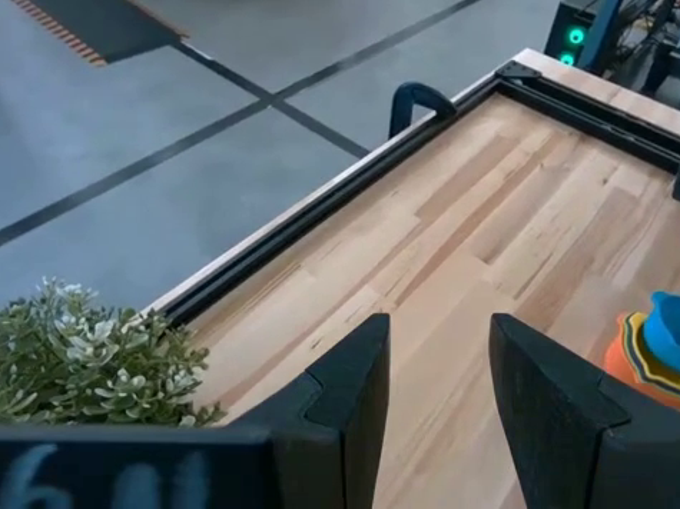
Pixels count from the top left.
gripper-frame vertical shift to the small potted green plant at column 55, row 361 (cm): 5.5 down
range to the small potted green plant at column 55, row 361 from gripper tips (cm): 18.4
